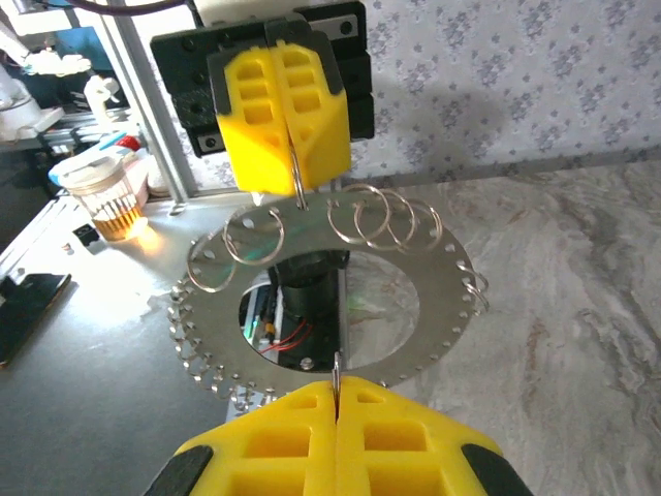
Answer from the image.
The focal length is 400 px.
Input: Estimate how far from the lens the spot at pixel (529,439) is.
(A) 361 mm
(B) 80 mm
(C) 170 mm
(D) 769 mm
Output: A
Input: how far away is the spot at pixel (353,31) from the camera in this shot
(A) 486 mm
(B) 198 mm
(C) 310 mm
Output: B
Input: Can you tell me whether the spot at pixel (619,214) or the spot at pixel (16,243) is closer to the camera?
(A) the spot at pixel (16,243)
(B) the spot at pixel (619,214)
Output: B
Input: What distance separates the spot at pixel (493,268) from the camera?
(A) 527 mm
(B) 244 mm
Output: A
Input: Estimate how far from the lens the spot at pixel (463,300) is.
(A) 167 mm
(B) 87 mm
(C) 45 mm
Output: A
